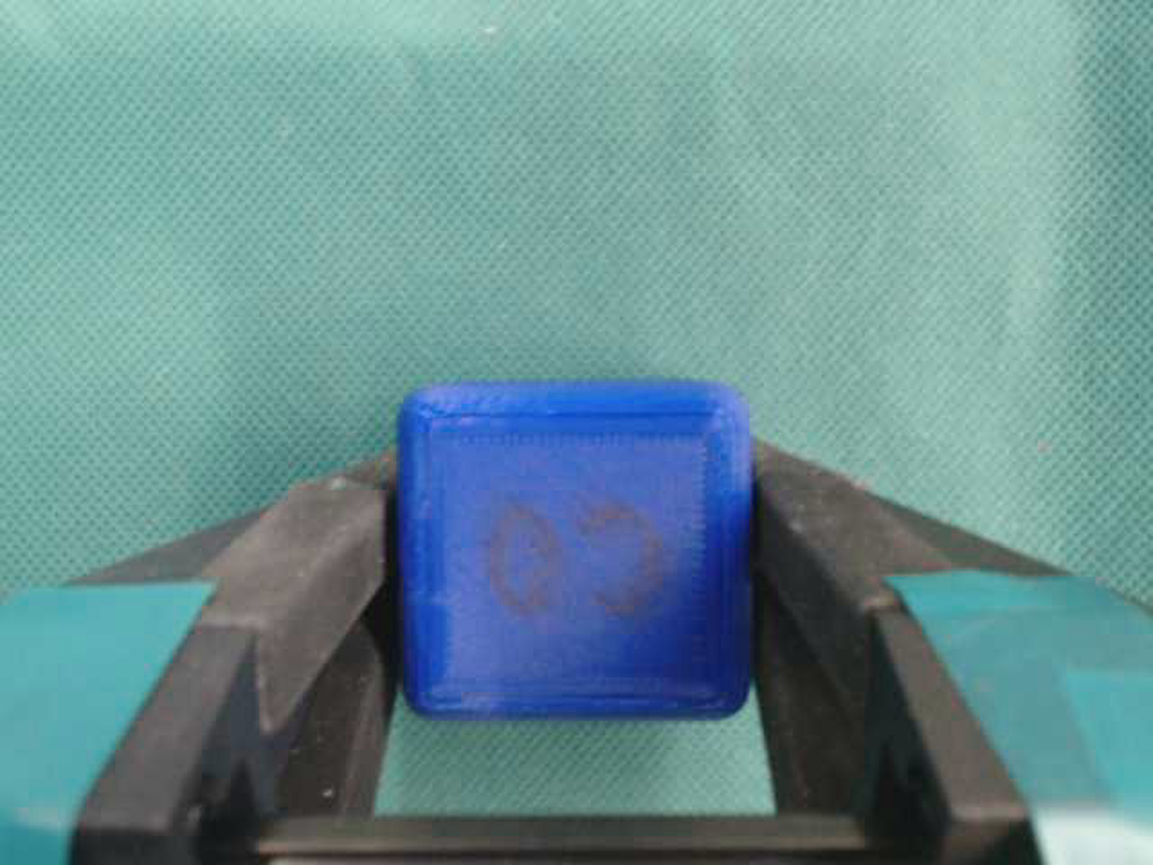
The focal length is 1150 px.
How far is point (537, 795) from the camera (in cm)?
17.4
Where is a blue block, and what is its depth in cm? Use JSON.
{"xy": [573, 512], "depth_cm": 13.2}
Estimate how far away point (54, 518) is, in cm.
17.0
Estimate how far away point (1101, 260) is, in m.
0.167
